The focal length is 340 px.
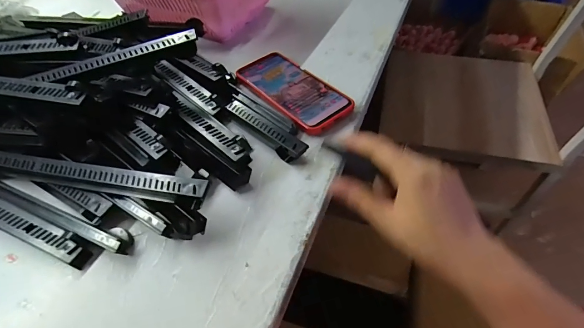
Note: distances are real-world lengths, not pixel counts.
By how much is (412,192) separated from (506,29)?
1.23m

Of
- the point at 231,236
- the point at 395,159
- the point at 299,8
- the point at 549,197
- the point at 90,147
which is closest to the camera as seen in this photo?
the point at 395,159

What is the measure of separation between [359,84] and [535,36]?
1068 millimetres

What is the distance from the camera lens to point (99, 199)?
1.103ft

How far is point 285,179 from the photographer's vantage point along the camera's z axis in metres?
0.37

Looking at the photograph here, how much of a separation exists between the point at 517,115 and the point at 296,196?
2.524 feet

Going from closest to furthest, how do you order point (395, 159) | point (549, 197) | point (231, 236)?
1. point (395, 159)
2. point (231, 236)
3. point (549, 197)

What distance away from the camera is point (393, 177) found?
28.0 centimetres

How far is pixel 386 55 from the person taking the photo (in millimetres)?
518

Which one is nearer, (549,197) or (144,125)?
(144,125)

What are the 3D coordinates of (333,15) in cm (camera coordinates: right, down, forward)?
(7.2, -25.3, 58.3)

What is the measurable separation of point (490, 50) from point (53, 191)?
44.10 inches

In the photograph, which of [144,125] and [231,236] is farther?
[144,125]

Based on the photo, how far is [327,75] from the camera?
48.0 cm

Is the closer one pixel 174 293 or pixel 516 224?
pixel 174 293

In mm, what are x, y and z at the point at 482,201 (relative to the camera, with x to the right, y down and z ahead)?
(532, 105, 955)

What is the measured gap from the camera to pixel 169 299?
293 millimetres

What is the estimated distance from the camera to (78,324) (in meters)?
0.28

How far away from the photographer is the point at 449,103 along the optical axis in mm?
876

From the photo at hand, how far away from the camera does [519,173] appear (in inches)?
33.03

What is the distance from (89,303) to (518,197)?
973 mm

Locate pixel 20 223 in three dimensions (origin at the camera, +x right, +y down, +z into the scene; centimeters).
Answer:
(-26.1, 5.7, 32.9)

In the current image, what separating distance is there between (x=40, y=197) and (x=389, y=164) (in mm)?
354
